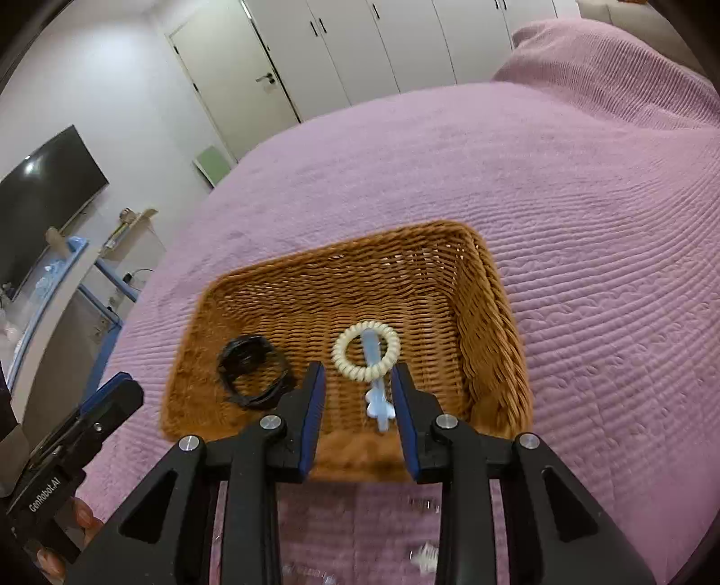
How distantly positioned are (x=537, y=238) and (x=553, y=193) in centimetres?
11.7

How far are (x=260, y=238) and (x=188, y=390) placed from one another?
29.6 centimetres

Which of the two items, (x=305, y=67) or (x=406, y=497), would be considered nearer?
(x=406, y=497)

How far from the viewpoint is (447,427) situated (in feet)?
0.234

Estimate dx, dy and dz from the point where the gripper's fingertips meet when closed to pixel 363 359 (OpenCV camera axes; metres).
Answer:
(0.003, 0.010, 0.087)

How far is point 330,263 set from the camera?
0.257 m

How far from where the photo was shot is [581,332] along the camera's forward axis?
0.185 meters

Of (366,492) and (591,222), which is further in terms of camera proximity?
(591,222)

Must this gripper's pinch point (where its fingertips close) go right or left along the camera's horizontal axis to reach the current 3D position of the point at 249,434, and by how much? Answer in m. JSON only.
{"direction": "left", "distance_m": 0.033}

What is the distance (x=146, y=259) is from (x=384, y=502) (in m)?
1.936

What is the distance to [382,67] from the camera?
134.6cm

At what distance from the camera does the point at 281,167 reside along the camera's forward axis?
0.685 metres

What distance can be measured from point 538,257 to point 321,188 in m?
0.397

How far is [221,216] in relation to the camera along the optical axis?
59.9 centimetres

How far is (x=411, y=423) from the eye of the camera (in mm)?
78

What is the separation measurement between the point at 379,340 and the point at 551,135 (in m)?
0.607

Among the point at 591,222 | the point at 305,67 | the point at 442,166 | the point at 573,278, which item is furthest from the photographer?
the point at 305,67

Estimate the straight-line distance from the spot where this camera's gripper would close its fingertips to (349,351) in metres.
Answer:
0.095

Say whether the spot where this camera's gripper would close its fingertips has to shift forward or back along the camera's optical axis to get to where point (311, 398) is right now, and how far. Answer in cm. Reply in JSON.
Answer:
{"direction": "back", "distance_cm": 3.6}

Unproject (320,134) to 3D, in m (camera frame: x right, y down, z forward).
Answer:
(-0.128, -0.556, 0.806)

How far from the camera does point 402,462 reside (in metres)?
0.126

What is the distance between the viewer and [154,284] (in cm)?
52.2

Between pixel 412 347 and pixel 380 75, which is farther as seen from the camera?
pixel 380 75

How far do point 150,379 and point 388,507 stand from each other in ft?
1.218

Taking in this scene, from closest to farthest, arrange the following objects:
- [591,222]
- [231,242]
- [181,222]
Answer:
[591,222] → [231,242] → [181,222]

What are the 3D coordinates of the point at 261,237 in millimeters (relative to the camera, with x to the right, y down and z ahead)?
(-165, -106, 443)

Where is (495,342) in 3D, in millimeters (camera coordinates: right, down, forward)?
(85, 26, 156)
